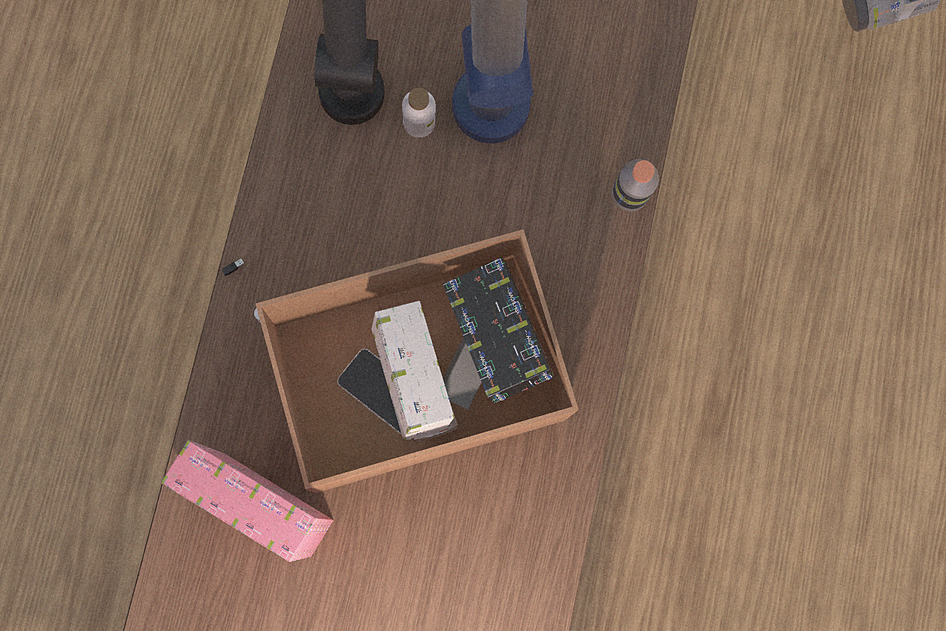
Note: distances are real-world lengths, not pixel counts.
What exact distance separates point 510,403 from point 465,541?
0.212 m

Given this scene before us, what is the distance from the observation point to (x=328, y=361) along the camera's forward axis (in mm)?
1860

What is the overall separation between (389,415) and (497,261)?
29.5cm

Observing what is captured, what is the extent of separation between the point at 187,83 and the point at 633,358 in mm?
1162

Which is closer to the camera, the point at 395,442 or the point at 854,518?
the point at 395,442

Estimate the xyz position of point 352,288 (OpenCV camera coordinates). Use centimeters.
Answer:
(-16.8, -3.8, 175.9)

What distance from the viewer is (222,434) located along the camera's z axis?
1839 mm

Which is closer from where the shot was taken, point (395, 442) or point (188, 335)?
point (395, 442)

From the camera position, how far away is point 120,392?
267.8 centimetres

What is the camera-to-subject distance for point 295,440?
1673 mm

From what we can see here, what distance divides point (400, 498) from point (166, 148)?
1.270 meters

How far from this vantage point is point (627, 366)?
2729mm

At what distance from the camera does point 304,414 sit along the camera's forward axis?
1846 mm

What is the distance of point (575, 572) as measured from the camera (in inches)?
71.85

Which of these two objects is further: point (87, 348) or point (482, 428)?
point (87, 348)

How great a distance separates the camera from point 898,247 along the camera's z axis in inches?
110.10

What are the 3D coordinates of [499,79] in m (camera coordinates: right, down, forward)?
(0.037, -0.321, 1.708)
